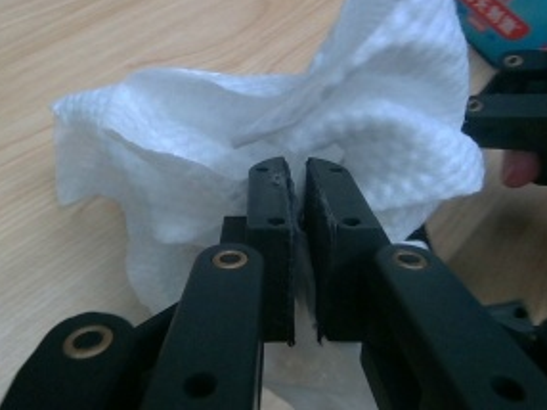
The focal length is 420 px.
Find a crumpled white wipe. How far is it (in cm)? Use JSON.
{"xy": [282, 113], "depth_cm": 11.2}
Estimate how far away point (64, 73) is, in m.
0.205
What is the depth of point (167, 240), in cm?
13.0
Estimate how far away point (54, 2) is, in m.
0.231
